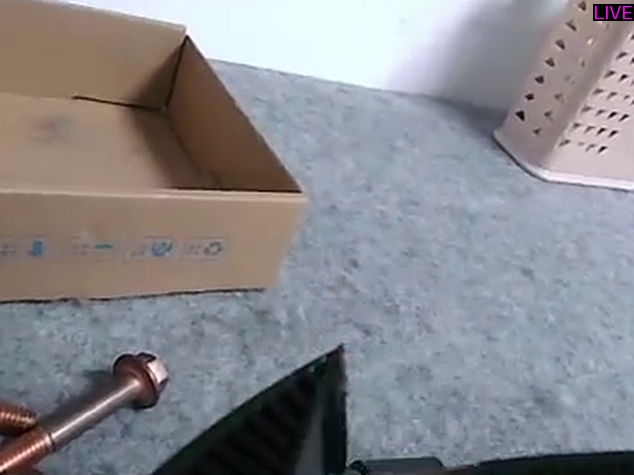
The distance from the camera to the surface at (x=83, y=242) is 28.2 cm.
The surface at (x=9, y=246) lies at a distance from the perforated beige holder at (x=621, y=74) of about 46.8 cm.
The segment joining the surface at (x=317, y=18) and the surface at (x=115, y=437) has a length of 37.5 cm.
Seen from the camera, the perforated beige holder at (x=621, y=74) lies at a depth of 56.8 cm.
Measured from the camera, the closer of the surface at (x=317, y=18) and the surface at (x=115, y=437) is the surface at (x=115, y=437).
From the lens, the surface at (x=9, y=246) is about 26.9 cm away.
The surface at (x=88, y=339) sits 28.8 cm from the camera.
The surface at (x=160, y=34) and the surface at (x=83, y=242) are 16.5 cm apart.
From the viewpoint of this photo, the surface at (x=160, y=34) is 40.7 cm away.
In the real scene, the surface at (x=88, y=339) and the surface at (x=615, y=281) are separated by 35.7 cm, point to point.
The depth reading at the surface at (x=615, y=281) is 50.0 cm.
